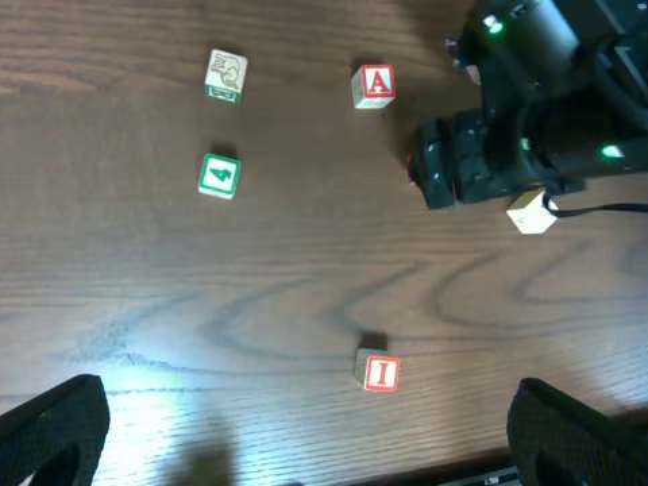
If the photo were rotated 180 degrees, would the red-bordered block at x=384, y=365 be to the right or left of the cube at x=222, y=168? left
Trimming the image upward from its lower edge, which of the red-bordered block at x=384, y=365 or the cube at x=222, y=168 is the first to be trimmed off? the red-bordered block
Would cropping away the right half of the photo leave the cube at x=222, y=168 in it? yes
